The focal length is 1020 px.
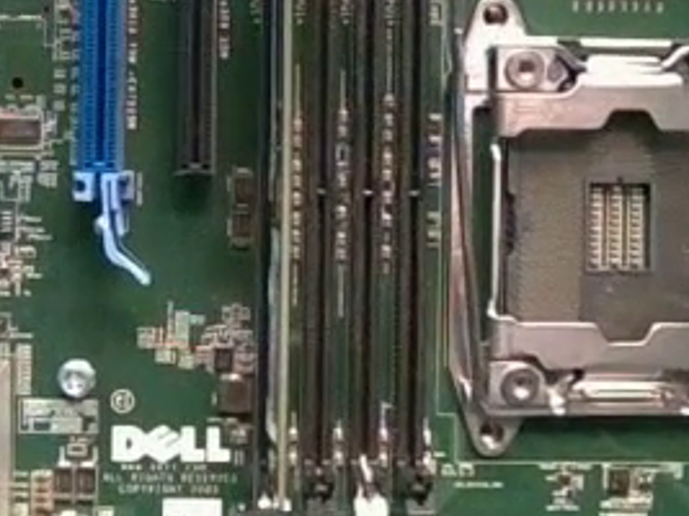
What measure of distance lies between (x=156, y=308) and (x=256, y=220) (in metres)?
0.03

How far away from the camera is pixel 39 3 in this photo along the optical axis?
221mm

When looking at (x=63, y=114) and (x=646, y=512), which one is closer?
(x=63, y=114)

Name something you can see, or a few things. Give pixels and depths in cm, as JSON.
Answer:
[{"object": "empty socket", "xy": [615, 212], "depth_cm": 23.9}, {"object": "ram", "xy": [285, 140], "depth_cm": 22.6}]

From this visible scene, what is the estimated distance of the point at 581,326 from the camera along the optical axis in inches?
9.32

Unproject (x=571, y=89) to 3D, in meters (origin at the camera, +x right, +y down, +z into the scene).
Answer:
(0.050, -0.038, 0.229)

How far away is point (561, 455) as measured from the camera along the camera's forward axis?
24.4 centimetres

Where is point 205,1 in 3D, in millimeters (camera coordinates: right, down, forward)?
(-31, -57, 221)

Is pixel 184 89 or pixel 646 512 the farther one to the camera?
pixel 646 512

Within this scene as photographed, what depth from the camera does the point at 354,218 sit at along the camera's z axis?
0.23 m

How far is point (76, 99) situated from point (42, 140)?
0.01m

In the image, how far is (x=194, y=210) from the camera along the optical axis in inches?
9.02

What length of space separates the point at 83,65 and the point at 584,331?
0.13 meters

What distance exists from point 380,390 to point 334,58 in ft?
0.25

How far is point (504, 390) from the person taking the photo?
235mm

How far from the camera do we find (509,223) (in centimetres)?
23.5

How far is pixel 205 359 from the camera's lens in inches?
9.15
